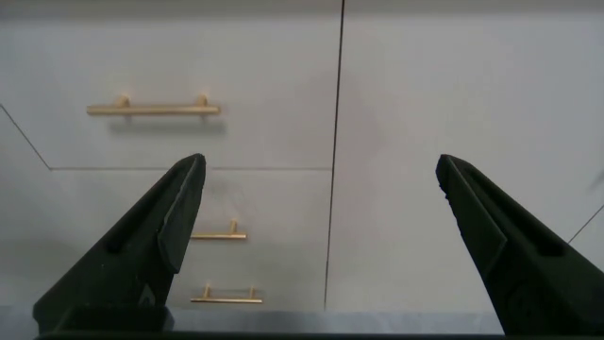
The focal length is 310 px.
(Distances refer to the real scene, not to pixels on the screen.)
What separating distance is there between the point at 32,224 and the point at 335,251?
0.53m

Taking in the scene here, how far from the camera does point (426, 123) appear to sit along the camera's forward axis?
36.4 centimetres

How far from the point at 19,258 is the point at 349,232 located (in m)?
0.66

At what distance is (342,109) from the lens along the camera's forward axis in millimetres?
351

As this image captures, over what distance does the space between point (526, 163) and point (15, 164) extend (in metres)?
0.69

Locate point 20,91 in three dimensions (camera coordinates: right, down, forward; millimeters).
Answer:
(-303, -84, 332)

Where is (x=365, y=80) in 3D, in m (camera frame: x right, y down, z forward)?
(0.069, -0.092, 0.323)

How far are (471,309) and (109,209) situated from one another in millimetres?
844

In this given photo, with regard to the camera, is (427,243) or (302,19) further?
(427,243)

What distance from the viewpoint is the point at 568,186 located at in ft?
1.46

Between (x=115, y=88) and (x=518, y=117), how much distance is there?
45.3 cm

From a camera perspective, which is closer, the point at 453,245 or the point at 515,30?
the point at 515,30

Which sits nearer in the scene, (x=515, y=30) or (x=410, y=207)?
(x=515, y=30)

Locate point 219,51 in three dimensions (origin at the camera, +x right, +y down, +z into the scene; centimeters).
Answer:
(-7.8, -11.4, 29.8)

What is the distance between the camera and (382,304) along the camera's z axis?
748 millimetres

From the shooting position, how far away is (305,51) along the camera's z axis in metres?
0.30

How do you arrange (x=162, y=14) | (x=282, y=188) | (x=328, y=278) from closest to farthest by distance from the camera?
1. (x=162, y=14)
2. (x=282, y=188)
3. (x=328, y=278)

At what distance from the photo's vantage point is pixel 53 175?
0.43m

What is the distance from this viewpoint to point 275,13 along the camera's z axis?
0.888 ft

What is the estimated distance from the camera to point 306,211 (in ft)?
1.59

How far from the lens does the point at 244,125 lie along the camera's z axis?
36.9 centimetres

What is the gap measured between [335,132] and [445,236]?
31.2 cm

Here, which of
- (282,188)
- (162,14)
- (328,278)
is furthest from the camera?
(328,278)
